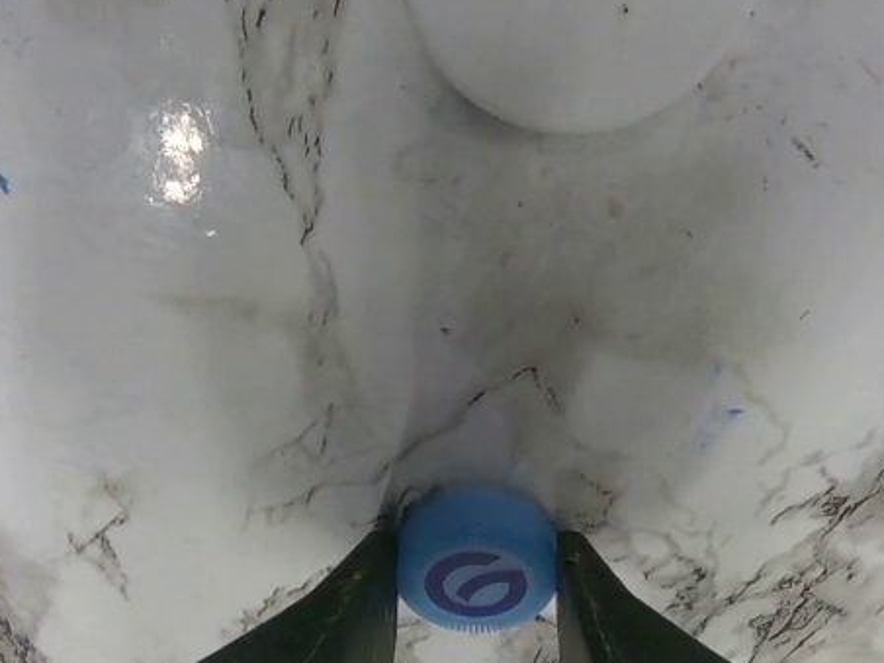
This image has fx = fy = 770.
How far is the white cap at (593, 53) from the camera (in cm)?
8.8
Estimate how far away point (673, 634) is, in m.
0.093
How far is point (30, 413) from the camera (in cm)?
13.0
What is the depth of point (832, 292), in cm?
11.6
